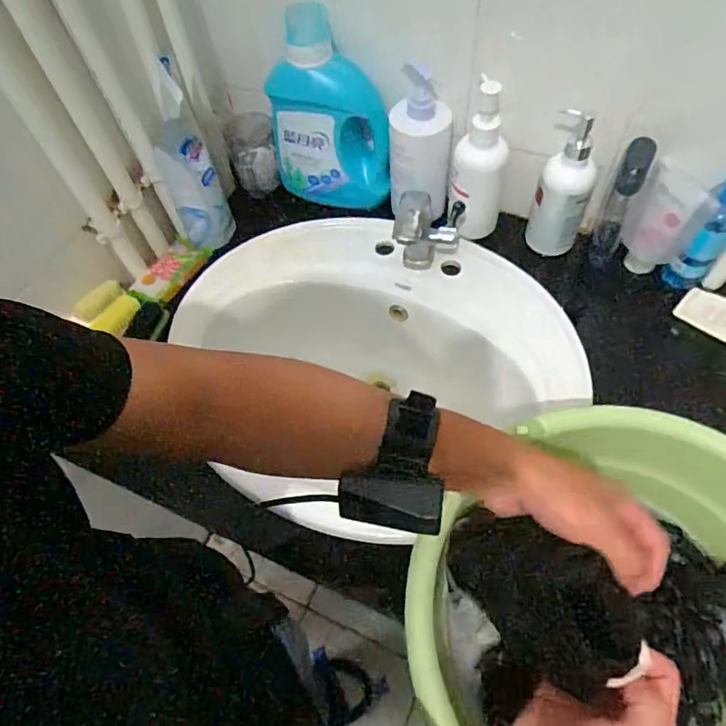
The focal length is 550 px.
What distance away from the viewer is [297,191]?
34.07 inches

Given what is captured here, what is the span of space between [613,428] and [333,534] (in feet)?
1.020

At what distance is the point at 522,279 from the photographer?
742 millimetres

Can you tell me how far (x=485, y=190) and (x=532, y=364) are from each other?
24.5cm

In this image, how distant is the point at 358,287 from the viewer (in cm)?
78.1

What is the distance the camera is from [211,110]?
87.0 centimetres

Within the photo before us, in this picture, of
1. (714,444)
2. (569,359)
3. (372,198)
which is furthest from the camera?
(372,198)

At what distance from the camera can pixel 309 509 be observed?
61.0 cm

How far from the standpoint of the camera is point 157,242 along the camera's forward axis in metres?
0.798

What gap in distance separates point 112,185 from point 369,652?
0.652 meters

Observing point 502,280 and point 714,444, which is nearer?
point 714,444

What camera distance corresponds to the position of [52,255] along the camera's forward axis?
73.9 cm

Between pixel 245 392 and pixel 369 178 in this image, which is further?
pixel 369 178

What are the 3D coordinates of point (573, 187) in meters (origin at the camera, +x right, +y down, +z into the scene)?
(0.266, -0.221, 0.690)

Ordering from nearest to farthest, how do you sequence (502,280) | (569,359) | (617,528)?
(617,528), (569,359), (502,280)

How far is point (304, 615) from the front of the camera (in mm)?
582

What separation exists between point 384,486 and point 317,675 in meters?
0.306

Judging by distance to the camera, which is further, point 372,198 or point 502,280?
point 372,198

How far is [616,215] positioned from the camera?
2.457ft

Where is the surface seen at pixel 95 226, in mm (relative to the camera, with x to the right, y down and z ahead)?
(-352, -180, 721)

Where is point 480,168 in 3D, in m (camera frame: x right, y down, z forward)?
(0.151, -0.251, 0.706)

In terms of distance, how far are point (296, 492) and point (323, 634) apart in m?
0.149

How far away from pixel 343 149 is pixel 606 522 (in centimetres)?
63.4
